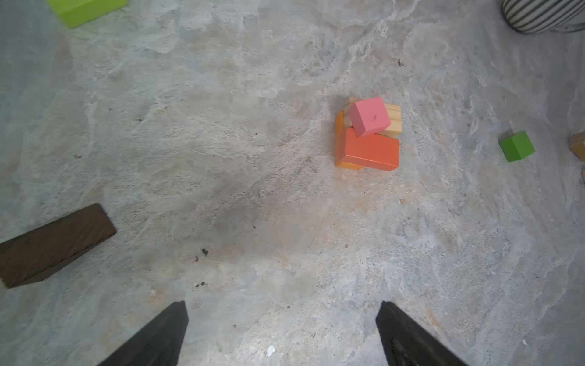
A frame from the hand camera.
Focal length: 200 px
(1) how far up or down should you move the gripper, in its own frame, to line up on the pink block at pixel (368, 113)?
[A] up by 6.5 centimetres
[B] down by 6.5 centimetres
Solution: A
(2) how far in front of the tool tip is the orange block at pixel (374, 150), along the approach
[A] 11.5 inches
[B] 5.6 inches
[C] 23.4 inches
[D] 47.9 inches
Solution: B
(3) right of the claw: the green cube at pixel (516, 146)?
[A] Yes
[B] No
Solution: A
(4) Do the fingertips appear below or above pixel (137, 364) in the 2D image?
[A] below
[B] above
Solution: B
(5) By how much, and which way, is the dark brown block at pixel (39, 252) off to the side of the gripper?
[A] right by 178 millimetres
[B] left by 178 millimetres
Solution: B
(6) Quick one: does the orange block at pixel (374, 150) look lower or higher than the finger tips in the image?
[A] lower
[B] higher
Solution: B
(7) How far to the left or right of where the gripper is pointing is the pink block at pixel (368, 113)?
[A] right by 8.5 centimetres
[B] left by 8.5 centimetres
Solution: A
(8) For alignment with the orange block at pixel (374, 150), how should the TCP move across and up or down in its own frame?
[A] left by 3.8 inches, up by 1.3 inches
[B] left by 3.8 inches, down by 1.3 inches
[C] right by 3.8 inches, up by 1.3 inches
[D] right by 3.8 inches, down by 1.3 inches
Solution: C
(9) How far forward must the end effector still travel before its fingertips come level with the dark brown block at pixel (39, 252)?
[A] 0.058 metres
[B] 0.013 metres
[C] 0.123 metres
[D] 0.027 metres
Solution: A
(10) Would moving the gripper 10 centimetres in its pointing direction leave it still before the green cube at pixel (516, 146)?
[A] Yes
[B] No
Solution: A
